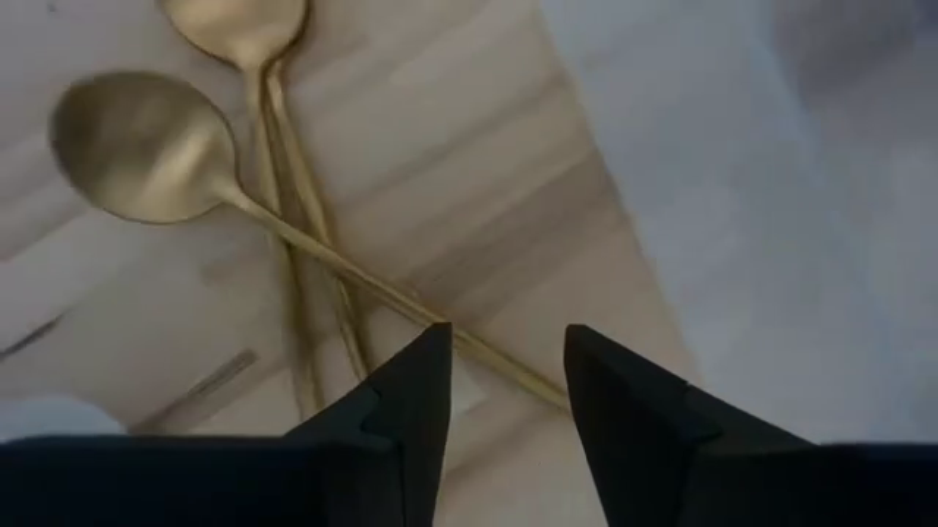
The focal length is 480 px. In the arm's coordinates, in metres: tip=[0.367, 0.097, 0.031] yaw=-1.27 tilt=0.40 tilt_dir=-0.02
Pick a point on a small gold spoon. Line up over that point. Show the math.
Small gold spoon: at (138, 129)
Spot straight below the gripper: (490, 333)
Gap right in the image ≈ -0.090 m
Gap up in the image ≈ 0.054 m
Image right, in the arm's axes = (cos(yaw), sin(yaw)) = (cos(-1.27), sin(-1.27)) = (0.296, -0.955)
Image up, in the arm's axes = (-sin(yaw), cos(yaw)) = (0.955, 0.296)
Move = gap right * image right + gap up * image up = -0.090 * (0.296, -0.955) + 0.054 * (0.955, 0.296) = (0.025, 0.102) m
Goal = tip + move = (0.367, 0.097) + (0.025, 0.102) = (0.392, 0.199) m
Length of the move = sqrt(0.025^2 + 0.102^2) = 0.105 m
Lined up already (within 0.02 m)? 0.105 >= 0.02, so no
